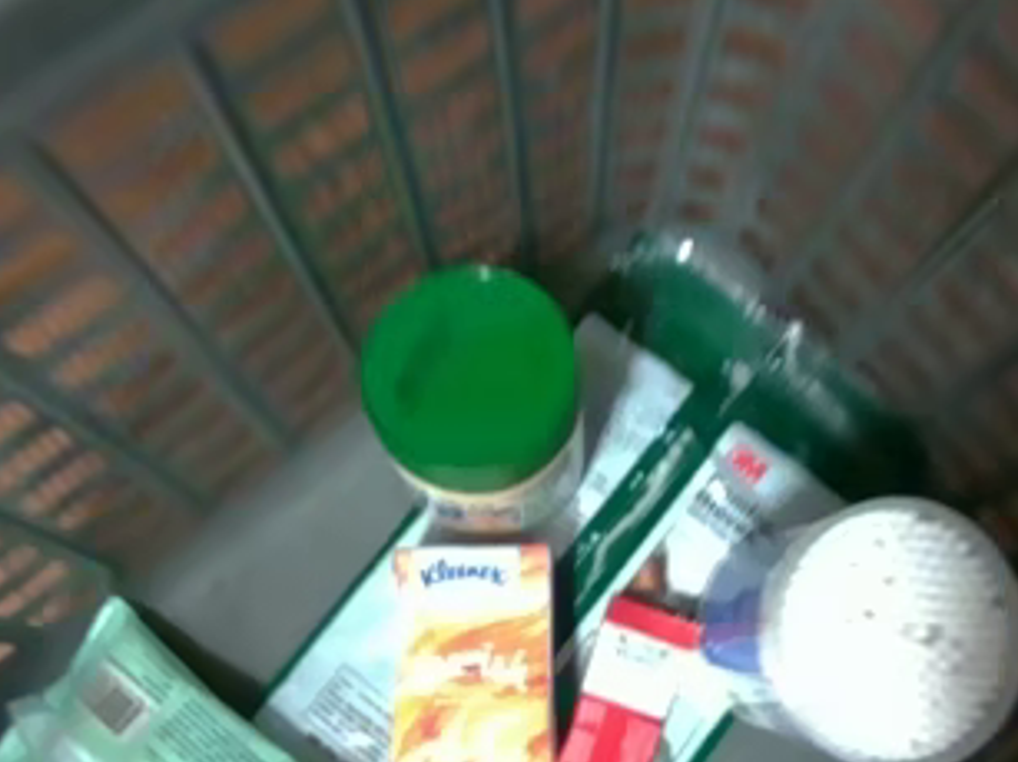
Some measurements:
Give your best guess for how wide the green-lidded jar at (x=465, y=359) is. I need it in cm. 6.3 centimetres
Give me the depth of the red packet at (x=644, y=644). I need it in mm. 379 millimetres
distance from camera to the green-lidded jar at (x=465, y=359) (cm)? 32.4 centimetres
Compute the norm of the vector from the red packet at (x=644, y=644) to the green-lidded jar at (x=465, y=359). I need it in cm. 12.3 centimetres
